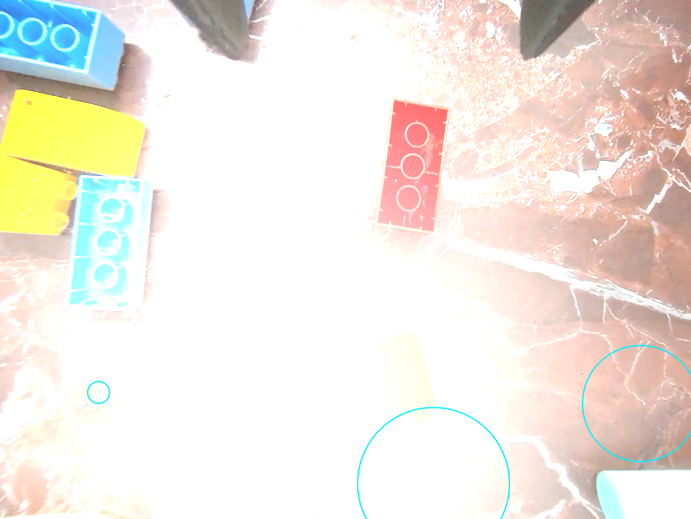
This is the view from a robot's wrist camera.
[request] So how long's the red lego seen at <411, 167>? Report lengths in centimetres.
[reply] 6.4 cm
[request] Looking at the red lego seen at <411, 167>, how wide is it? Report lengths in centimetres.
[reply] 3.2 cm
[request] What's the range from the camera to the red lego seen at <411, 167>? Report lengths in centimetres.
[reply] 17.9 cm
